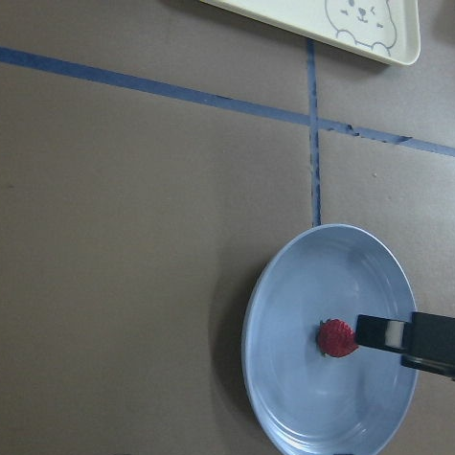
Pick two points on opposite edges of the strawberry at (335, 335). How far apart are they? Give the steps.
Actual size ~ 3.2 cm
Endpoints: (330, 319), (341, 356)
Apparent size = sqrt((341 - 330)**2 + (356 - 319)**2) = 39 px
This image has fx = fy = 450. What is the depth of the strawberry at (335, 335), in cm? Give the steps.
Depth = focal length * actual size / apparent size = 450 * 3.2 / 39 = 36.9 cm
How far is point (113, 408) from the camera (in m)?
0.293
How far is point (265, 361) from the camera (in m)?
0.346
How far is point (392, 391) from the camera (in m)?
0.405
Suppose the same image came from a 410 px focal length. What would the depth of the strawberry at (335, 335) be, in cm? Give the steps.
Depth = focal length * actual size / apparent size = 410 * 3.2 / 39 = 33.6 cm
